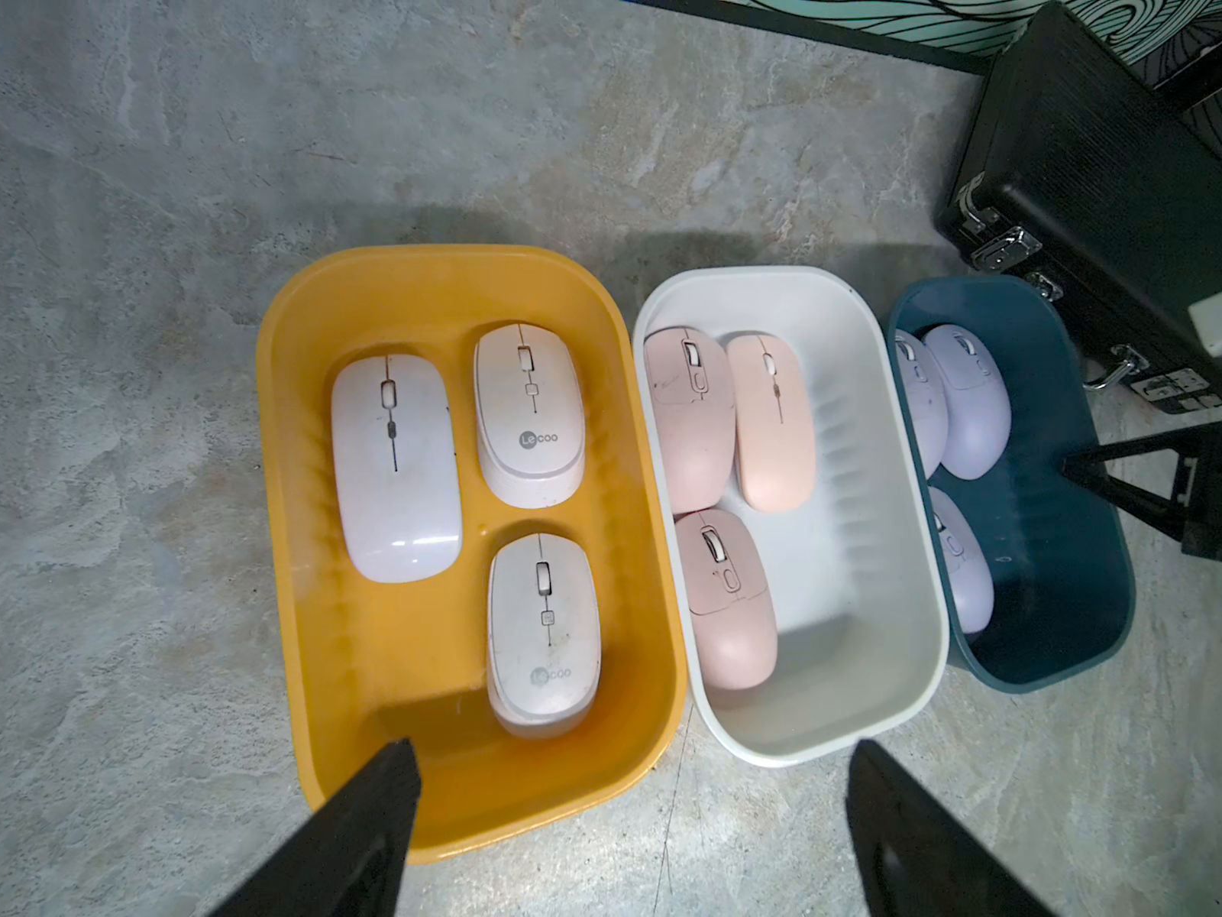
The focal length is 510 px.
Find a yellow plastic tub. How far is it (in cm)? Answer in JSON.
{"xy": [382, 647], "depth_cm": 26.4}
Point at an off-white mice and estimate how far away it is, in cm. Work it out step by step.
Location: (397, 485)
Endpoints: (383, 356), (408, 582)
Size in the image = sqrt((408 - 383)^2 + (582 - 356)^2) = 227 px
True size ≈ 11.0 cm
Distance from the camera = focal length * true size / size in the image = 510 * 11.0 / 227 = 24.7 cm
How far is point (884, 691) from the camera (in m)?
0.31
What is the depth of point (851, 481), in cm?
35.0
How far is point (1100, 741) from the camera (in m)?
0.40
